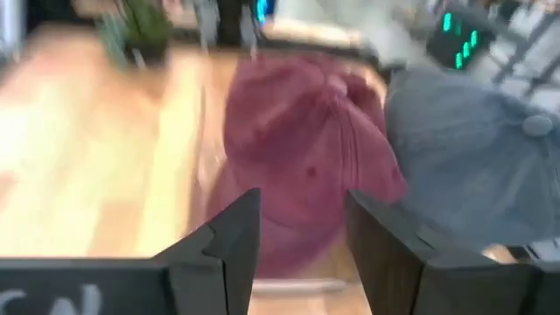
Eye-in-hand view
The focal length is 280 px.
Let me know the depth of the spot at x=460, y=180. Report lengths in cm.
Looks like 24.0 centimetres.
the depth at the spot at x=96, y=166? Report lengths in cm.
Roughly 34.5 centimetres.
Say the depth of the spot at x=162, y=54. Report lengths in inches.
Close to 21.1 inches.
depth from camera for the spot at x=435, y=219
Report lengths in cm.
The spot at x=435, y=219 sits about 25.4 centimetres away.
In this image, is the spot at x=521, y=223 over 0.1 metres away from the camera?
Yes.
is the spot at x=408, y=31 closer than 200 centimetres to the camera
No.
